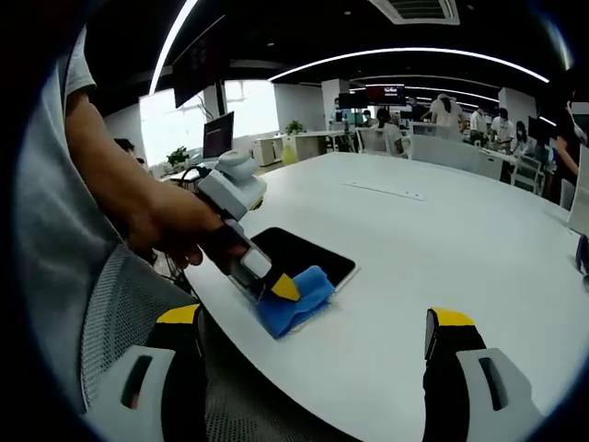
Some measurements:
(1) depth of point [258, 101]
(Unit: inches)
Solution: 168.0
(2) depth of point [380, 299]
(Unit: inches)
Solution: 9.6
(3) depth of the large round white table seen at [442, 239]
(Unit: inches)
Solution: 13.2
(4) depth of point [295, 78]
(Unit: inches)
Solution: 179.0
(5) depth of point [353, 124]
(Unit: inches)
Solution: 129.0
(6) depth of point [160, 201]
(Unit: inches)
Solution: 6.2
